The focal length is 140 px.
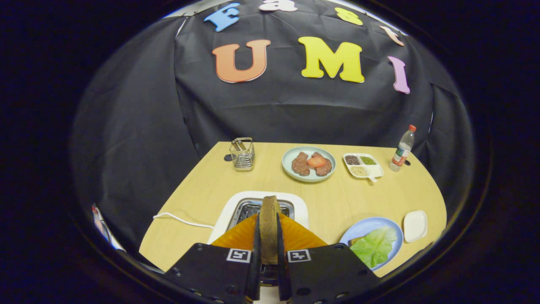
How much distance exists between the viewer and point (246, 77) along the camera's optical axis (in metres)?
0.585

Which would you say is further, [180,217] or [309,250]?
[180,217]

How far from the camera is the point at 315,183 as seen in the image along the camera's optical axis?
1.399ft

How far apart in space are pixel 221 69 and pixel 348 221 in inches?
36.30

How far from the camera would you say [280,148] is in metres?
0.642

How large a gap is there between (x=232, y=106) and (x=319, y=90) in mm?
470

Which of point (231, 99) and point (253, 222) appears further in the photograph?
point (231, 99)

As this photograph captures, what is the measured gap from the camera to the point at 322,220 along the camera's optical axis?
299 millimetres

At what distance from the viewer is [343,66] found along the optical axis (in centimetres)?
49.3

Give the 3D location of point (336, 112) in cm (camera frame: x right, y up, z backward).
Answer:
(33.7, 25.8, -64.7)

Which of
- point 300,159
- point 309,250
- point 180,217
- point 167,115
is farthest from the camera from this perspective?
point 167,115

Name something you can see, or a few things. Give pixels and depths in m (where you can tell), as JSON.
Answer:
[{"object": "wire utensil basket", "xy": [242, 153]}, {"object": "drink bottle", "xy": [402, 148]}, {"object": "white toaster", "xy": [301, 209], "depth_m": 0.171}, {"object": "pale wooden table", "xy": [202, 186], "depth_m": 0.421}, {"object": "upright bread slice", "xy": [268, 223]}]

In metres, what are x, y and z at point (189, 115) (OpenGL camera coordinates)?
(-0.537, 0.286, -0.709)

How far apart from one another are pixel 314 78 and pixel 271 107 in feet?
0.957

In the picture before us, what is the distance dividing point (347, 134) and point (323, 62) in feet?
1.601

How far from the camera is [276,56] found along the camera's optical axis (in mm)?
512

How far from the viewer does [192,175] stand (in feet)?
1.557

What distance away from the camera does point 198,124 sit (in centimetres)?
73.9
